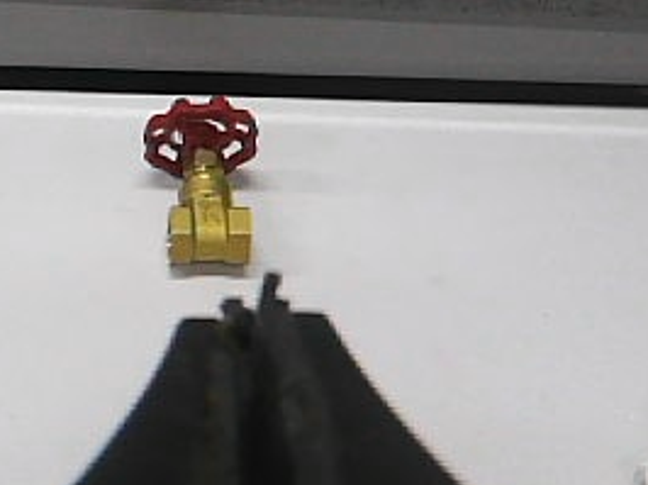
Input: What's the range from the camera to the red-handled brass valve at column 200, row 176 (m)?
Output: 0.512 m.
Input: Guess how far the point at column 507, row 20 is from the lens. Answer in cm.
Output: 60.2 cm.
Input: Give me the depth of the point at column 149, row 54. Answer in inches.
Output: 23.2 in.
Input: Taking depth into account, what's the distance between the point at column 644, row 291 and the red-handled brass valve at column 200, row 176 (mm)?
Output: 199 mm.
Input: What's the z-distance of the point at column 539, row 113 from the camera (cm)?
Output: 63.4 cm.
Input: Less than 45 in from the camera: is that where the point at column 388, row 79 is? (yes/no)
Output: Yes.
